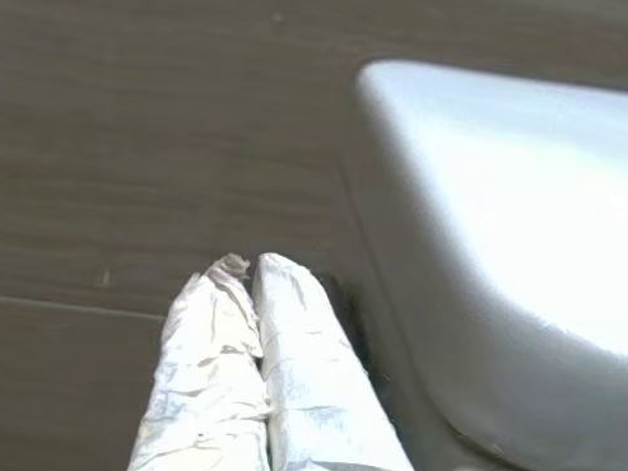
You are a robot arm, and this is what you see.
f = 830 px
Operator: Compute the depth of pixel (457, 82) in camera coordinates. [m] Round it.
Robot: I'd estimate 0.31 metres.
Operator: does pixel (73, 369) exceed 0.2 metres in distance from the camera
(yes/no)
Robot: yes
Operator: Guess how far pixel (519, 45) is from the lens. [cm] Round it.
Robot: The depth is 44 centimetres.
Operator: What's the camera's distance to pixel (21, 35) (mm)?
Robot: Looks like 402 millimetres.
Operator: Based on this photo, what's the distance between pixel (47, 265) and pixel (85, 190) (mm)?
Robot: Roughly 51 millimetres.
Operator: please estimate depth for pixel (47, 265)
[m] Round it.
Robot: I'd estimate 0.45 metres.
